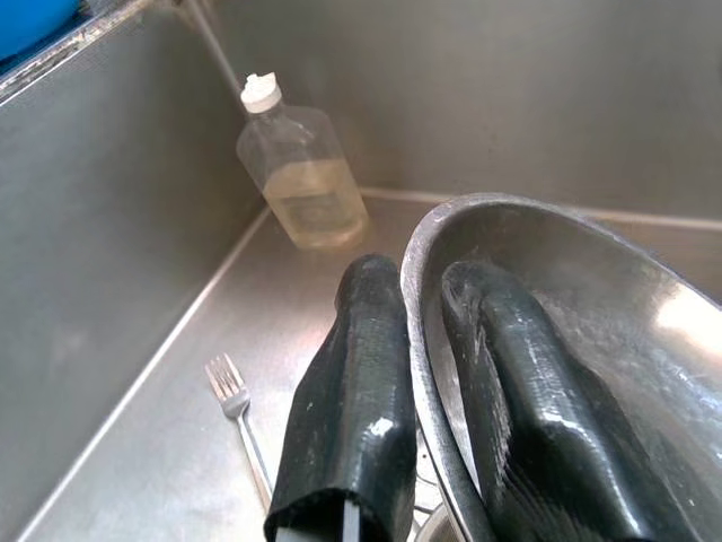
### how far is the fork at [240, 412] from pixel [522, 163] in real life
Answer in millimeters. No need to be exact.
287

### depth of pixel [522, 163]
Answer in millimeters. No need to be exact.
345

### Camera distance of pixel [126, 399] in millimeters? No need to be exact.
375

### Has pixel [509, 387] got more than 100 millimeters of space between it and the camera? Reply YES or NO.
NO

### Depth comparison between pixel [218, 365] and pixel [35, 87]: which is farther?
pixel [218, 365]

